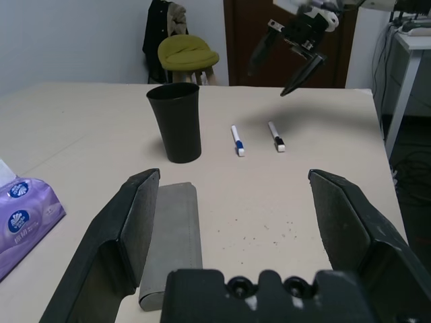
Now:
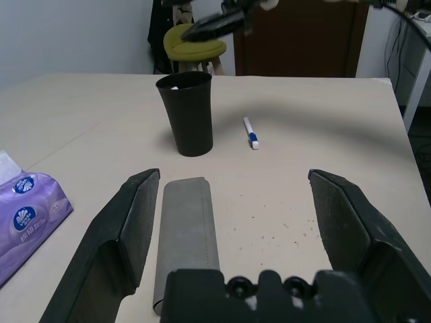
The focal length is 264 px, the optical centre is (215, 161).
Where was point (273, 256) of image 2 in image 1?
[254, 255]
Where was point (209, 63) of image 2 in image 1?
[203, 73]
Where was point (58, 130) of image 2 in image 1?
[52, 138]
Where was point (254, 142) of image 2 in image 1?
[240, 150]
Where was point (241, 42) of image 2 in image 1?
[234, 53]
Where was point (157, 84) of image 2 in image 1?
[147, 95]
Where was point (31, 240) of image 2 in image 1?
[24, 242]
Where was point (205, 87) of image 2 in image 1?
[193, 98]
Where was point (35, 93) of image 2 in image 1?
[30, 102]
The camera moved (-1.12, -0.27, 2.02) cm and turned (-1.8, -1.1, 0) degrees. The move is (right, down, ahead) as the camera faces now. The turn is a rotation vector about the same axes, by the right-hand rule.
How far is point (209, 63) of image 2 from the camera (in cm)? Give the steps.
Same point in image 1: (203, 73)
Lens distortion: small
Without the rotation = (203, 73) rotated by (1.8, 1.1, 0) degrees = (208, 64)
Disparity in x = 208 - 209 = -1 px, too small to triangulate
Estimated depth ≈ 166.8 cm
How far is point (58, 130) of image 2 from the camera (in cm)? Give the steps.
Same point in image 1: (52, 138)
Lens distortion: small
Without the rotation = (52, 138) rotated by (1.8, 1.1, 0) degrees = (58, 130)
Disparity in x = 58 - 58 = 0 px, too small to triangulate
Estimated depth ≈ 55.8 cm
